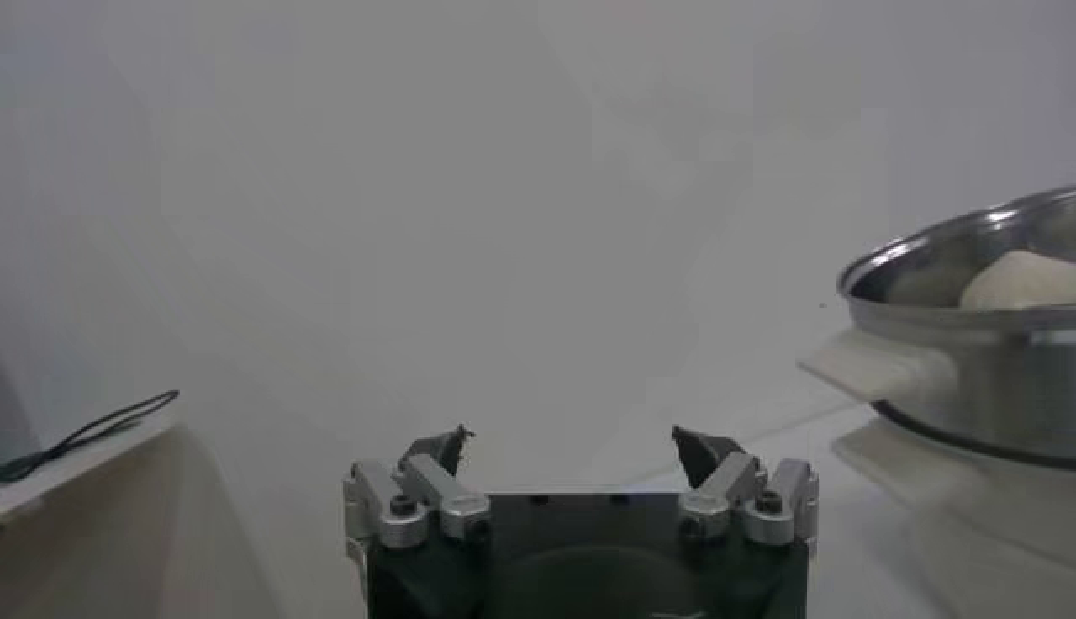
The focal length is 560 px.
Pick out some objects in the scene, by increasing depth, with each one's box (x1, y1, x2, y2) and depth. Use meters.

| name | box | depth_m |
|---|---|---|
| metal steamer pot | [800, 187, 1076, 469] | 0.252 |
| black cable | [0, 390, 180, 483] | 0.658 |

